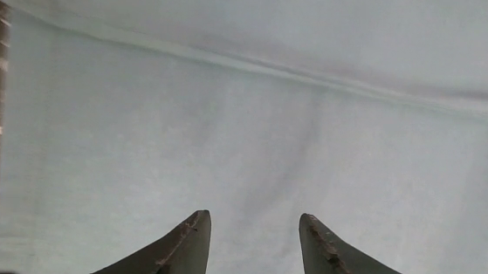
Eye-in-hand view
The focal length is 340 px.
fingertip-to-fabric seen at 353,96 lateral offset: right by 74 mm
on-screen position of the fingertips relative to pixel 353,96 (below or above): below
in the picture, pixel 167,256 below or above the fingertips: below
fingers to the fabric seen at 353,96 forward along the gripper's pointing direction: 132 mm
